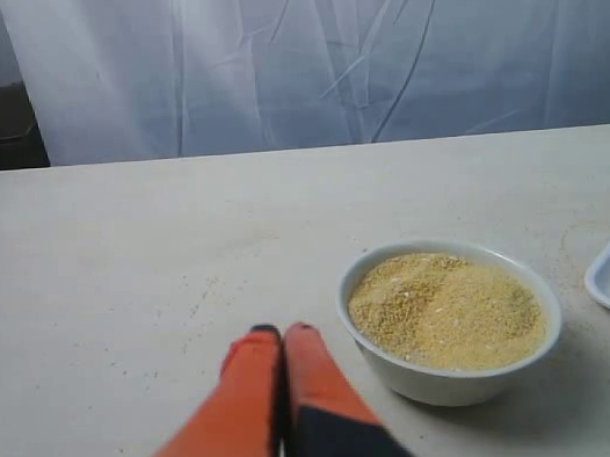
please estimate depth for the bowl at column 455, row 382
roughly 29.8 cm

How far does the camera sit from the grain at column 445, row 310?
roughly 35.9 cm

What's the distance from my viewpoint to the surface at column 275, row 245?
roughly 51.0 cm

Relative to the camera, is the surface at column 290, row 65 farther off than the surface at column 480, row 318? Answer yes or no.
yes

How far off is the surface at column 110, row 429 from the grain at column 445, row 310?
roughly 21.7 cm

